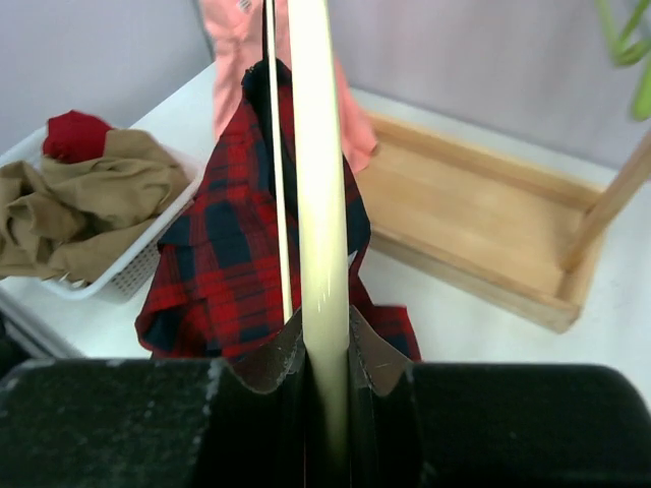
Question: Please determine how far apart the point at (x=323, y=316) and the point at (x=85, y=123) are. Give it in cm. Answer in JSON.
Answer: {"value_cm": 67.7}

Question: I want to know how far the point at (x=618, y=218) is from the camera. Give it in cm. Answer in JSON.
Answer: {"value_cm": 58.7}

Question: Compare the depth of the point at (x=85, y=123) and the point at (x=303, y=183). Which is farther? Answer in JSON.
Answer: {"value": "point at (x=85, y=123)"}

